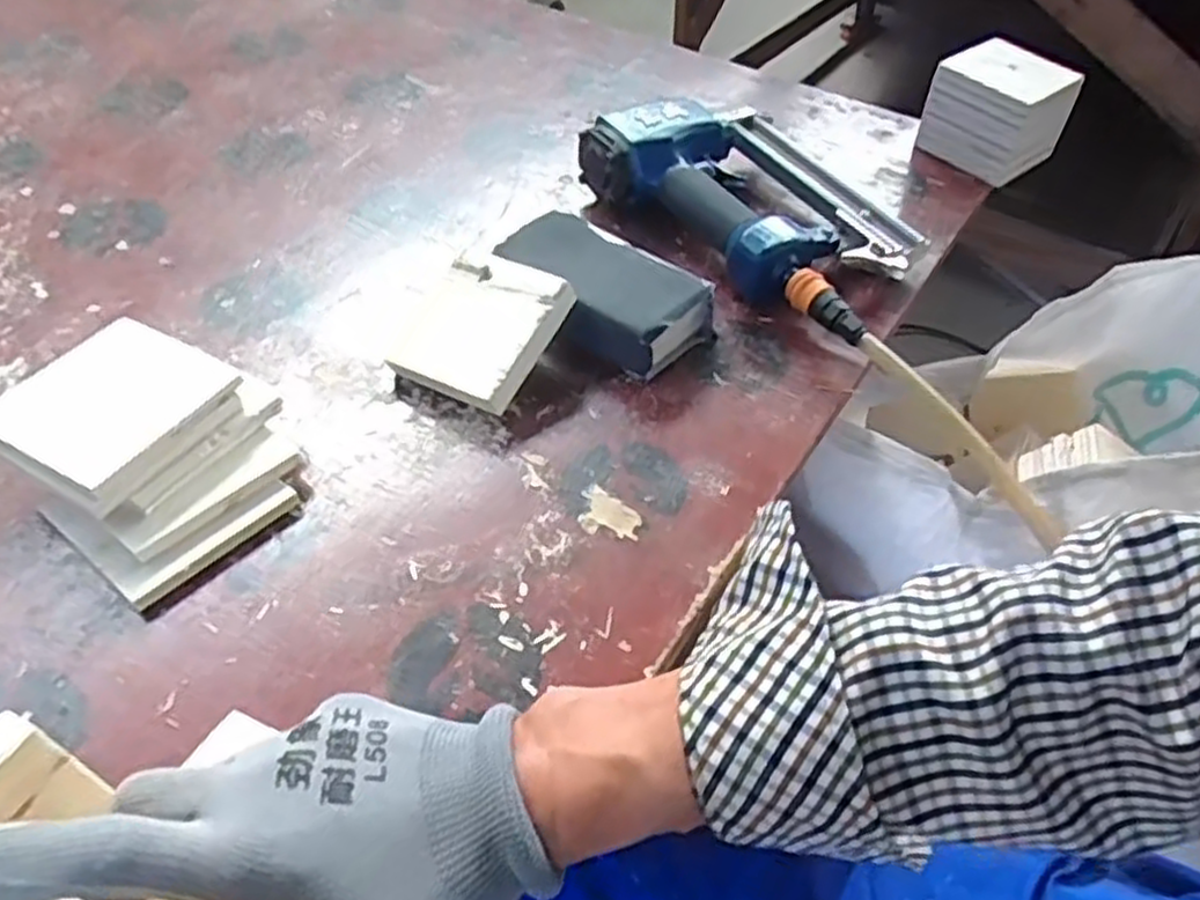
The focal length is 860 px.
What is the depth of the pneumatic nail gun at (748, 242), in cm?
63.8
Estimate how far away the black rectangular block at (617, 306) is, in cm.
56.8
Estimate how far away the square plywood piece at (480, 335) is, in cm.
52.4
